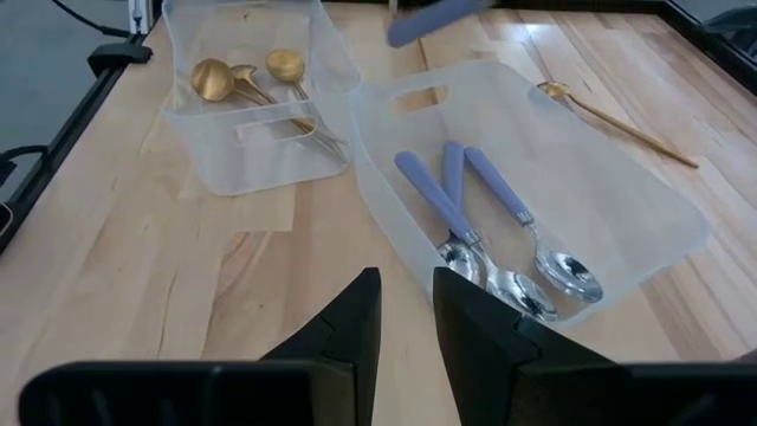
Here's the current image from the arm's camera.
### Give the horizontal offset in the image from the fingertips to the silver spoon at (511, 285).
Right: 0.078 m.

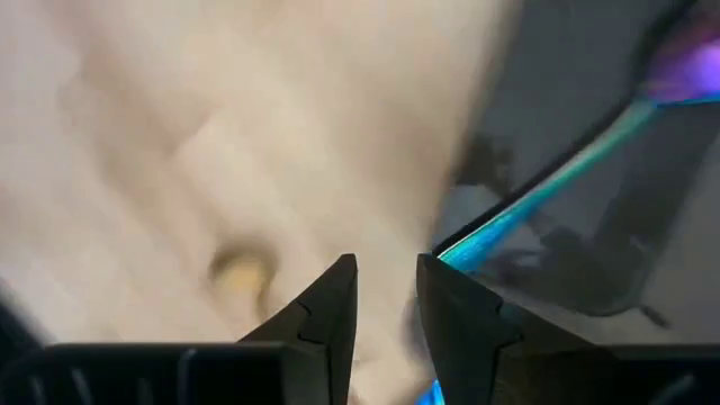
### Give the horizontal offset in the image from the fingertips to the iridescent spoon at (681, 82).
Right: 0.153 m.

